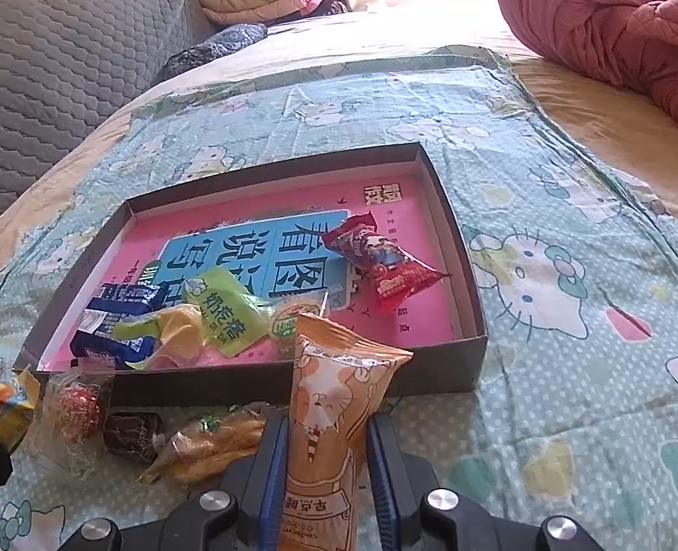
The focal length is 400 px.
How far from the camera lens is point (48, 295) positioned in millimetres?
318

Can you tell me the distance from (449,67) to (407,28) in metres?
0.51

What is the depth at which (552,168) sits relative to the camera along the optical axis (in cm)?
34.1

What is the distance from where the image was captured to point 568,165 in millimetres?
342

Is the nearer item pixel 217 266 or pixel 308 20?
pixel 217 266

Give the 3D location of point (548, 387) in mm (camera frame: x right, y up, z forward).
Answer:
(106, -54, 173)

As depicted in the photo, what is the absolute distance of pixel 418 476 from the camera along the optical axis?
86 millimetres

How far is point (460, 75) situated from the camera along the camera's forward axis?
58.3 centimetres

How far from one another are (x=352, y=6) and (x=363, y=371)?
2449 millimetres

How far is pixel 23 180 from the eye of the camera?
2.015 ft

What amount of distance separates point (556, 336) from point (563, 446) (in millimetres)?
70

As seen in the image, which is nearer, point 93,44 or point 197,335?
point 197,335

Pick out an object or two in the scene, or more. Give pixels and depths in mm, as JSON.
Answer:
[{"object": "tray", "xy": [426, 243], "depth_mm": 270}, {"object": "orange snack", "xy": [329, 427], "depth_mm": 105}]

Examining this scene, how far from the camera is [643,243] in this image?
246 millimetres

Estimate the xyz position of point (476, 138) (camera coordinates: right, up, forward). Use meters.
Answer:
(0.151, 0.154, 0.401)

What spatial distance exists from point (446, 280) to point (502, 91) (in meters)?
0.43

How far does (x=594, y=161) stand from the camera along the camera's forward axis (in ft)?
1.09

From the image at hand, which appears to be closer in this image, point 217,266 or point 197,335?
point 197,335
